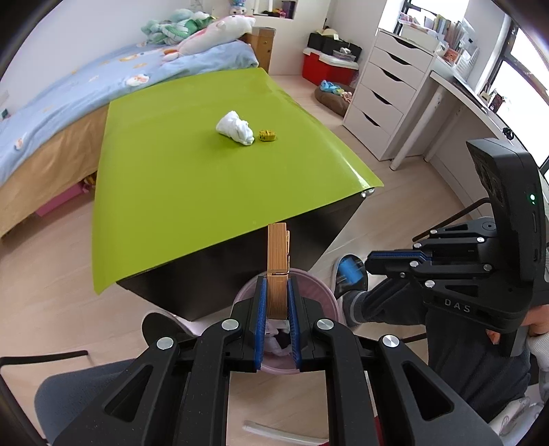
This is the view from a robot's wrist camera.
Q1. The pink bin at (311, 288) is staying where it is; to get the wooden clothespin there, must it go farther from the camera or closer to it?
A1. Farther.

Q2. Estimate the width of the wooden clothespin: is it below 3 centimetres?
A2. Yep.

